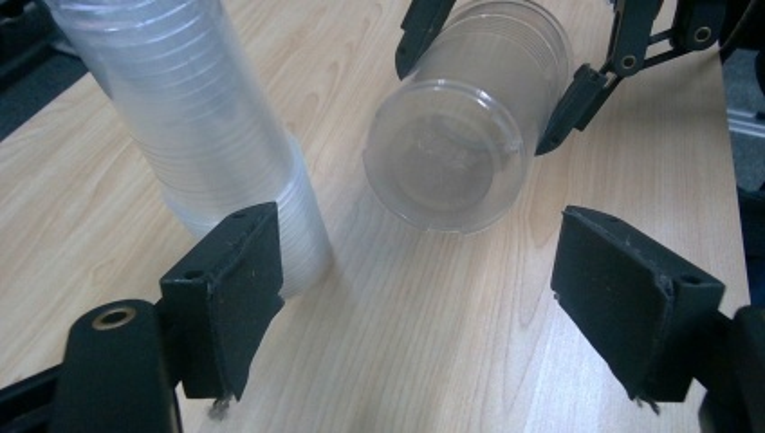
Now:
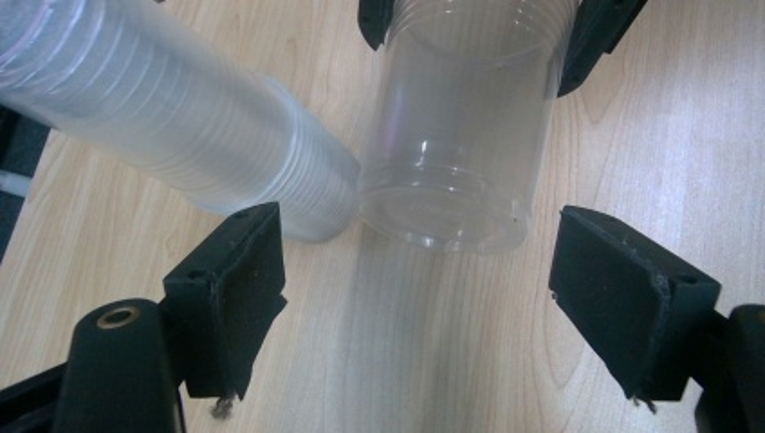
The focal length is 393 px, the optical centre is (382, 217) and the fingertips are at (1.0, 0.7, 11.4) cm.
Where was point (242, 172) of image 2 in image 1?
[235, 192]
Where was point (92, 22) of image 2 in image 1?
[188, 15]
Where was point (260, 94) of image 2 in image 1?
[277, 135]
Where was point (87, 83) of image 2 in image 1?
[155, 56]
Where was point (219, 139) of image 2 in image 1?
[230, 154]
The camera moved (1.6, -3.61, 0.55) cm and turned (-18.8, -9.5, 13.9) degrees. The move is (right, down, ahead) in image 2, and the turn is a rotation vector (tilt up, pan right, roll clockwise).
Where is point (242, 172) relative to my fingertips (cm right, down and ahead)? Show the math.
Match in image 1: (235, 192)
Lens distortion: small
Without the rotation = (235, 192) rotated by (18.8, 9.5, -13.9) degrees = (281, 91)
Parallax in y = 91 - 172 = -81 px
Pixels from centre = 91 - 217 = -126 px
Depth = (focal length * move down - pixels from centre * move ahead) / parallax = (393 * (-3.61) - (-126) * 0.55) / (-81) = (-1418.73 - (-69.3)) / (-81) = -1349.43 / (-81) = 16.7 cm
Right of the camera = (x - centre x) * depth / focal length = (242 - 382) * 16.7 / 393 = -5.9 cm
Down from the camera = (y - centre y) * depth / focal length = (172 - 217) * 16.7 / 393 = -1.9 cm
From the fingertips = (right, down, depth) - fingertips = (-5.9, -1.9, 16.7) - (1.0, 0.7, 11.4) = (-6.9, -2.6, 5.3) cm
Would closing now pinch that exact spot? no
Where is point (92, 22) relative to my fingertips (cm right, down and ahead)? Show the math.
Match in image 1: (188, 15)
Lens distortion: small
Without the rotation = (188, 15) rotated by (18.8, 9.5, -13.9) degrees = (165, -99)
Parallax in y = -99 - 22 = -121 px
Pixels from centre = -99 - 217 = -316 px
Depth = (focal length * move down - pixels from centre * move ahead) / parallax = (393 * (-3.61) - (-316) * 0.55) / (-121) = (-1418.73 - (-173.8)) / (-121) = -1244.93 / (-121) = 10.3 cm
Right of the camera = (x - centre x) * depth / focal length = (92 - 382) * 10.3 / 393 = -7.6 cm
Down from the camera = (y - centre y) * depth / focal length = (22 - 217) * 10.3 / 393 = -5.1 cm
From the fingertips = (right, down, depth) - fingertips = (-7.6, -5.1, 10.3) - (1.0, 0.7, 11.4) = (-8.6, -5.8, -1.1) cm
Would closing now pinch that exact spot? no
